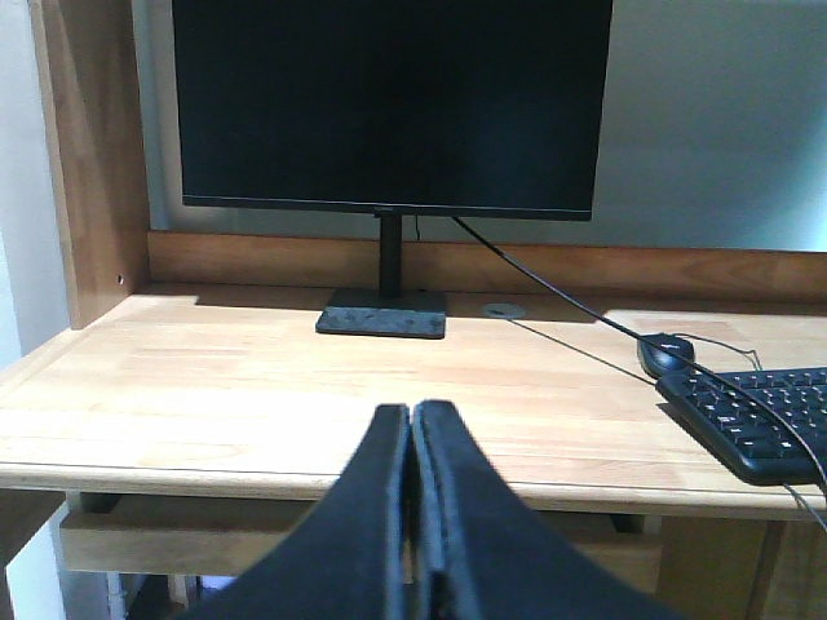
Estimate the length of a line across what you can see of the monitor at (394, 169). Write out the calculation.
Real size ≈ 53.9 cm
Edge pixels: (181, 169), (595, 169)
Size in pixels = 595 - 181 = 414 px
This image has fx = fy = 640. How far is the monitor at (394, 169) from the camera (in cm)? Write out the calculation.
Depth = focal length × real size / size in pixels = 640 × 53.9 / 414 = 83.3 cm
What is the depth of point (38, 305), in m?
0.843
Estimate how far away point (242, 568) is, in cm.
57.8
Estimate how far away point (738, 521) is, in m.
0.559
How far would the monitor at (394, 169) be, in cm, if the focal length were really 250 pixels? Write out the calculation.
Depth = focal length × real size / size in pixels = 250 × 53.9 / 414 = 32.5 cm
